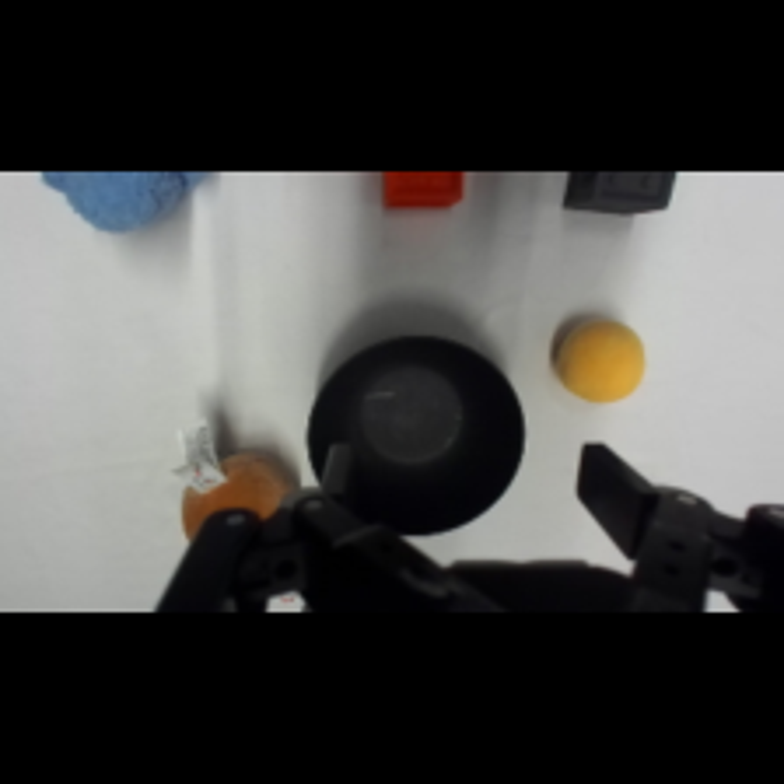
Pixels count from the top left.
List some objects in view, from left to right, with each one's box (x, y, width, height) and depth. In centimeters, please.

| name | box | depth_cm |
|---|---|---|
| orange plush toy | [182, 455, 112, 84] | 35.7 |
| black bowl | [308, 340, 217, 196] | 39.1 |
| yellow ball | [556, 322, 92, 80] | 33.0 |

